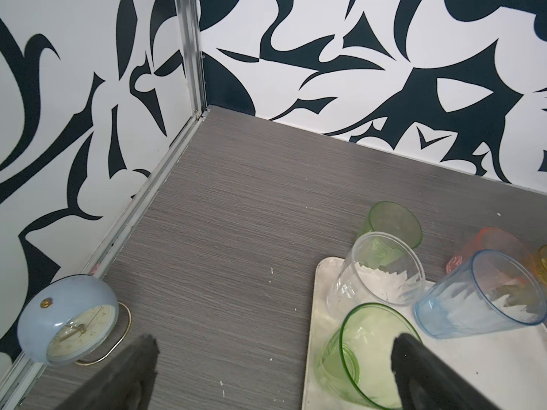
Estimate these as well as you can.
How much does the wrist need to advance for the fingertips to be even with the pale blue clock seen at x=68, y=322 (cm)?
Measured along the approach axis, the fingertips are short of the pale blue clock seen at x=68, y=322 by 11.5 cm.

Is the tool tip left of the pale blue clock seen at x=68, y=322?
No.

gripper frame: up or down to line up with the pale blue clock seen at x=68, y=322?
In the end effector's frame, the vertical direction toward the pale blue clock seen at x=68, y=322 is down.

